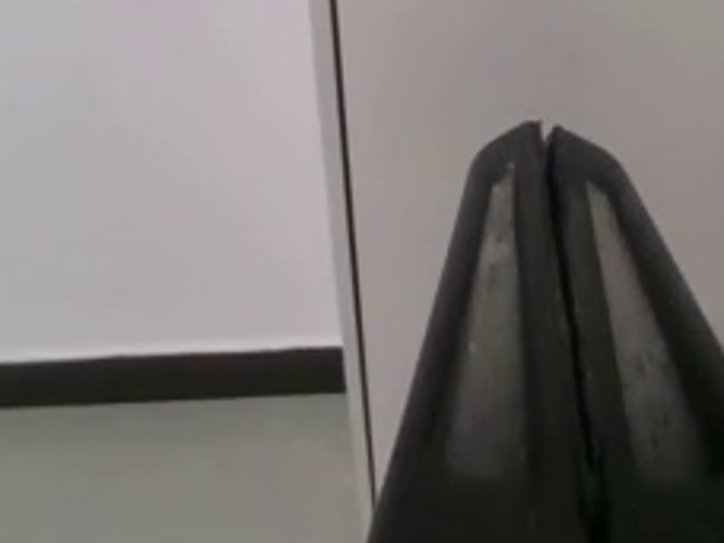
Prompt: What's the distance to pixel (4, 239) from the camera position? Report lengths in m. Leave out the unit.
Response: 0.95

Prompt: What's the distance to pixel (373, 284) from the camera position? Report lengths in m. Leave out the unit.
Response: 0.59

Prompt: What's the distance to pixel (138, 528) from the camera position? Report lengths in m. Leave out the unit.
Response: 1.03

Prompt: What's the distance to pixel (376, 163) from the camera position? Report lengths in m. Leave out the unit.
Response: 0.52

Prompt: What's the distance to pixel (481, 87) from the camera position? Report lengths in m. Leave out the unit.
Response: 0.49

